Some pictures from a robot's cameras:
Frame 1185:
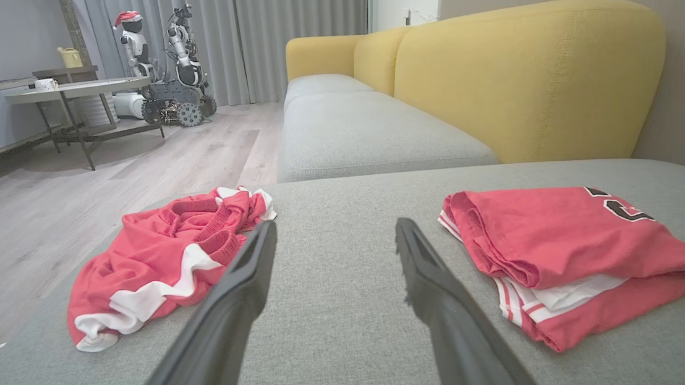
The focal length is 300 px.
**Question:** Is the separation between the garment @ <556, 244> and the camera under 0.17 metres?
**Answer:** no

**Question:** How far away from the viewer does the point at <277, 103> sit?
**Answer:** approximately 3.57 metres

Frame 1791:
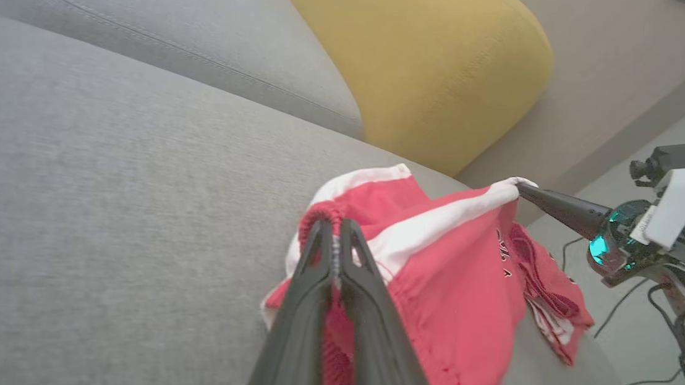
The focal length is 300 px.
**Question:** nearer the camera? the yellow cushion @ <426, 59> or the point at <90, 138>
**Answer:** the point at <90, 138>

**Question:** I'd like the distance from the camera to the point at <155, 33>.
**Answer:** approximately 0.36 metres

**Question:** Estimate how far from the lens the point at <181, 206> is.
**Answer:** approximately 0.16 metres

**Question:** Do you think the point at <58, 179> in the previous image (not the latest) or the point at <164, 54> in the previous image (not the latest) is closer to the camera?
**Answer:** the point at <58, 179> in the previous image (not the latest)

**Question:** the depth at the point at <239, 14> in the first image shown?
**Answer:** approximately 3.31 metres

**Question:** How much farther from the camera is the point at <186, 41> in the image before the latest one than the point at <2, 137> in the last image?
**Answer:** 2.44 metres

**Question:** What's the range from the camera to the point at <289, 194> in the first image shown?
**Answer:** approximately 0.49 metres

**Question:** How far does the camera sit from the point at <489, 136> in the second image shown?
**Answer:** approximately 0.74 metres

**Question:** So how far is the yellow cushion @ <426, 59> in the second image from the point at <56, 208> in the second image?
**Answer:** approximately 0.63 metres

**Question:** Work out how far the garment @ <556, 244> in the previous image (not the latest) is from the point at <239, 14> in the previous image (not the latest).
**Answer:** approximately 3.87 metres

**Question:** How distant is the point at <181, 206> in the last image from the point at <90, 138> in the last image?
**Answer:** approximately 0.06 metres

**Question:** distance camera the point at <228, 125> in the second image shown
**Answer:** approximately 0.25 metres

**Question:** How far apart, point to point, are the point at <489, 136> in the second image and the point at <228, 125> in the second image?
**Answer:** approximately 0.67 metres

